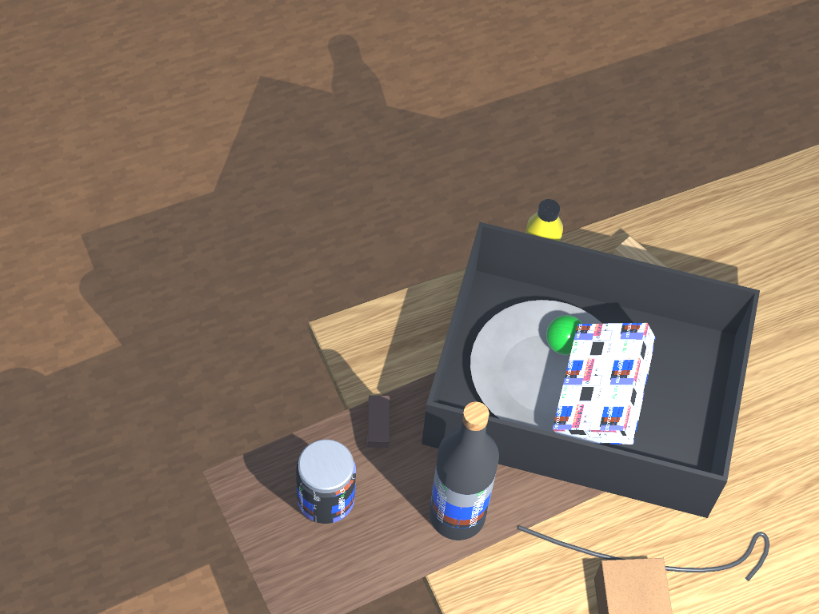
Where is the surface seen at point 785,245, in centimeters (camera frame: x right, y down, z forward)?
(56.5, -9.2, 232.0)

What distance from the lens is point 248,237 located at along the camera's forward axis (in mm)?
3239

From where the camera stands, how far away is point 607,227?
2.322m

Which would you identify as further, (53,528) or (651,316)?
(53,528)

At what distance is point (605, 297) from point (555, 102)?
130.1cm

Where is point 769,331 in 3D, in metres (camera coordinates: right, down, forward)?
(0.524, 0.035, 2.242)

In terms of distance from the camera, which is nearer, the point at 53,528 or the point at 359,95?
the point at 53,528

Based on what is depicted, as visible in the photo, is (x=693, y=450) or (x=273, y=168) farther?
(x=273, y=168)

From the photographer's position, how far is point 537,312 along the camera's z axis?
7.268 feet

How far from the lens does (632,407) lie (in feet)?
6.690

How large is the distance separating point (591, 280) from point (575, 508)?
0.336 m

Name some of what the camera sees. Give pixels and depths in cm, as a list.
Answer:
- bottle [464, 476]: 188.8 cm

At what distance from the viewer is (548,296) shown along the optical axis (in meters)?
2.251

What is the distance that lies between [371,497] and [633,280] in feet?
1.586

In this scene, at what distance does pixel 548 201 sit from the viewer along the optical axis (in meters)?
2.151

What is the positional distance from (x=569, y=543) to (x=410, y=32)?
177.4cm

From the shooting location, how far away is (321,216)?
128.92 inches

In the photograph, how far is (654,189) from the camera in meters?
3.351
